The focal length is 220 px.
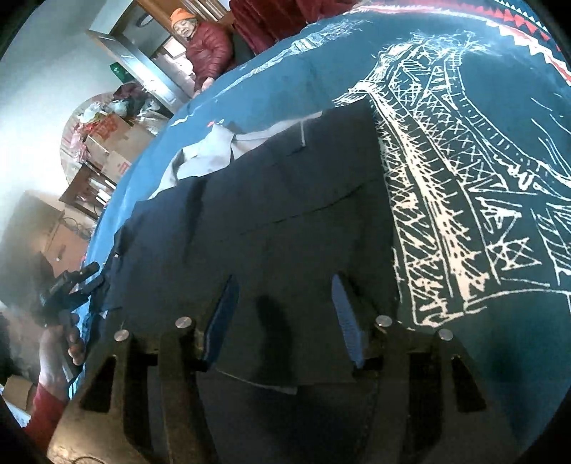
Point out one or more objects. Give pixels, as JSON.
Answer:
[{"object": "dark trousers", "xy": [271, 221]}]

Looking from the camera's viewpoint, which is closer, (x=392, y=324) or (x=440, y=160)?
(x=392, y=324)

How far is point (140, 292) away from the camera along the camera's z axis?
0.671ft

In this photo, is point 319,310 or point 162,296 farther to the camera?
point 162,296

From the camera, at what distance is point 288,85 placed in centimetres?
27.0

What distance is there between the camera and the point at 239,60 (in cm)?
112.2

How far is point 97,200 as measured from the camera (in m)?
1.316

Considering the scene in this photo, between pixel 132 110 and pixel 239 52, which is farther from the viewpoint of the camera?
pixel 132 110

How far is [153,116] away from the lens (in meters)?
1.667

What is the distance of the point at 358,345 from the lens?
0.226 feet

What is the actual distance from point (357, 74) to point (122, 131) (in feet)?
6.281

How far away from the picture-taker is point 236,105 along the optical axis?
35.7 cm

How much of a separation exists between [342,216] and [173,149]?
0.466 metres

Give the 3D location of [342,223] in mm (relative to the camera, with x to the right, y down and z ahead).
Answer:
(40, -2, 140)

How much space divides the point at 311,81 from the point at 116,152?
1.692m

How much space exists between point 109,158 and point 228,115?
1.583m

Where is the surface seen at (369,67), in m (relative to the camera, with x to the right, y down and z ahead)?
(0.098, -0.177, 0.183)

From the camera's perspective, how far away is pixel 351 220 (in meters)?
0.138
